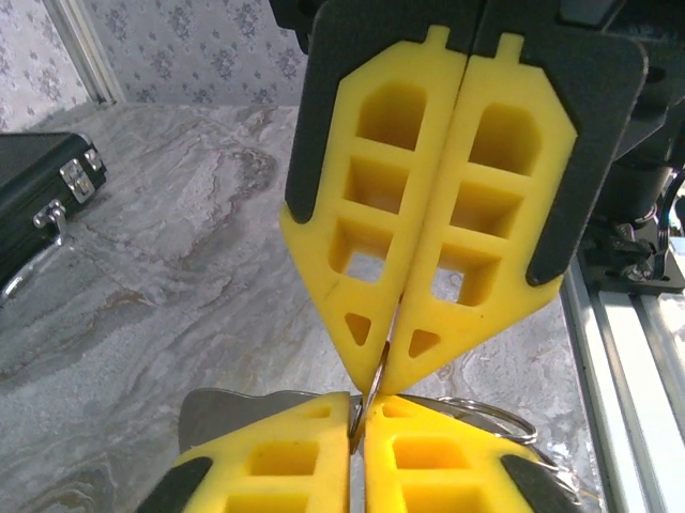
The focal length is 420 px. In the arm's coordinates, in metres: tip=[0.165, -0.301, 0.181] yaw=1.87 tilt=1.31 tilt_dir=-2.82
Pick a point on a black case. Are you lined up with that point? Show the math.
Black case: at (46, 168)
Where the gripper would land if it went straight down: (353, 415)
Offset right in the image: about -0.305 m
Offset up in the image: about 0.312 m
Image right, in the arm's axes = (cos(yaw), sin(yaw)) = (cos(1.87), sin(1.87)) = (-0.295, 0.956)
Image up, in the arm's axes = (-sin(yaw), cos(yaw)) = (-0.956, -0.295)
Move = offset right * image right + offset up * image up = -0.305 * (-0.295, 0.956) + 0.312 * (-0.956, -0.295) = (-0.208, -0.384) m
Target = tip + move = (0.165, -0.301) + (-0.208, -0.384) = (-0.043, -0.685) m
Distance to move = sqrt((-0.208)^2 + (-0.384)^2) = 0.437 m
Lined up (within 0.02 m)? 0.437 >= 0.02, so no
